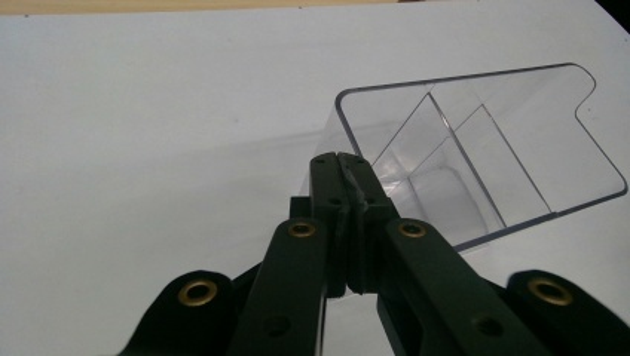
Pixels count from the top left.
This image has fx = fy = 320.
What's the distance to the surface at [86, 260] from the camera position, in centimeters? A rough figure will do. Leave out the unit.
16
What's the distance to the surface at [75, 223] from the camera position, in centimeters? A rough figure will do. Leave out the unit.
17
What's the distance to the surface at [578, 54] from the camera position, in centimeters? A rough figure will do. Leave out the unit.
35
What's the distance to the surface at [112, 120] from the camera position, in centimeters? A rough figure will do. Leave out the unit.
20
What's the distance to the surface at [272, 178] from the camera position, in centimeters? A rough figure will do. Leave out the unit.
20
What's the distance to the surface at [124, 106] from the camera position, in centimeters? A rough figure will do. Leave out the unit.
20
